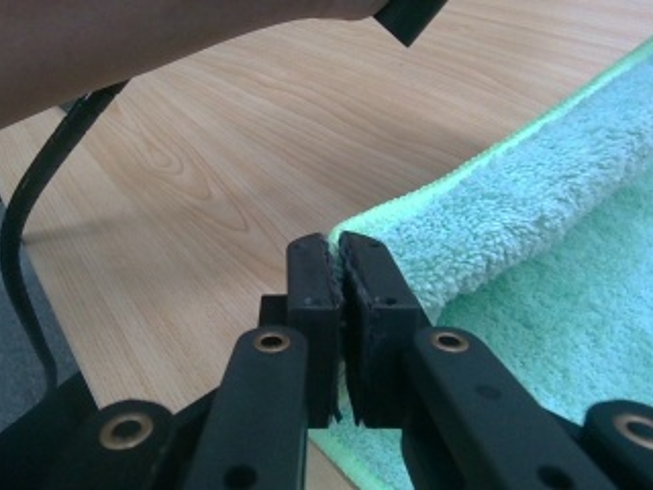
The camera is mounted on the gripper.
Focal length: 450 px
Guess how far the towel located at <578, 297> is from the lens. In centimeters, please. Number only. 19.1
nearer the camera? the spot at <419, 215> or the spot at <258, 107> spot at <419, 215>
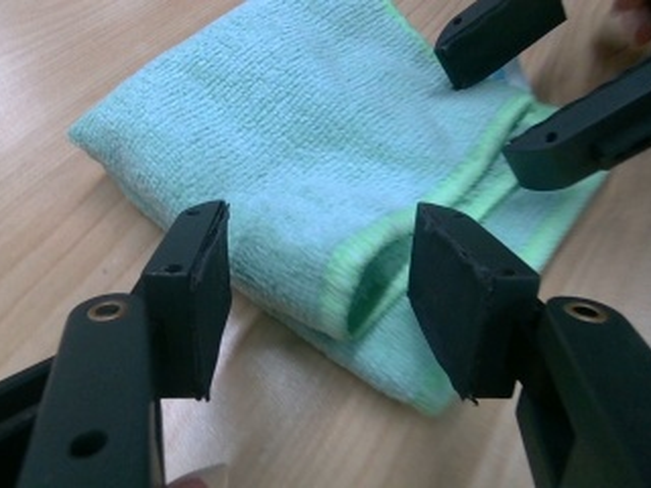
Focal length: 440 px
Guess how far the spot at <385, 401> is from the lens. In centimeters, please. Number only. 11.8
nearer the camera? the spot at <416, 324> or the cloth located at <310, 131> spot at <416, 324>
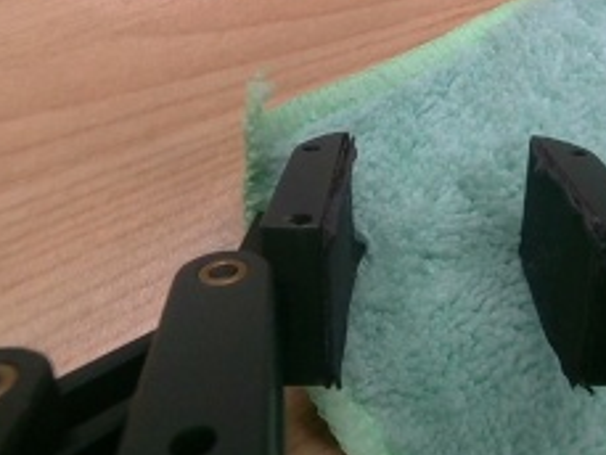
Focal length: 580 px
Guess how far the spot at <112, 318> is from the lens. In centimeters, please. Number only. 10.7
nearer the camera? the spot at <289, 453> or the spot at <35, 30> spot at <289, 453>
